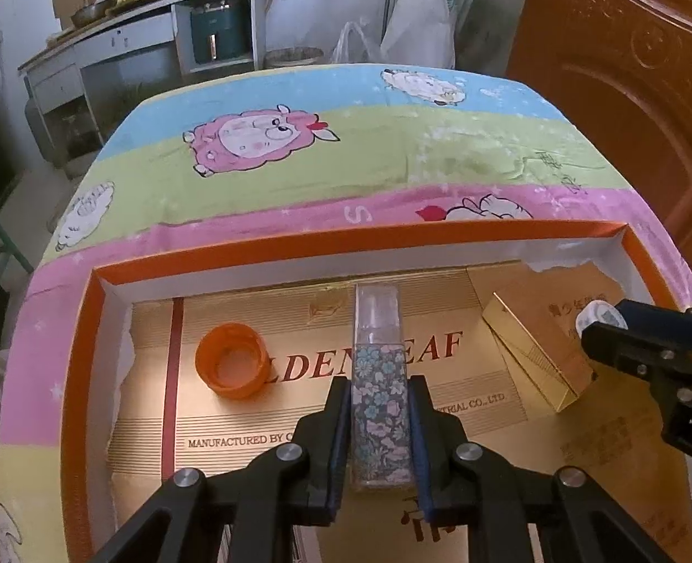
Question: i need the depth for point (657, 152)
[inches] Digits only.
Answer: 14.3

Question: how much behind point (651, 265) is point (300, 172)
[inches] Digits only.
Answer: 3.2

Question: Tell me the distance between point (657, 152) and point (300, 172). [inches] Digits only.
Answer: 23.2

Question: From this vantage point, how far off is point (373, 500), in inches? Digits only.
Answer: 4.1

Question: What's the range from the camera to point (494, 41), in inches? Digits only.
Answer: 39.9

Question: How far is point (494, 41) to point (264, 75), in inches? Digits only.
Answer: 46.5

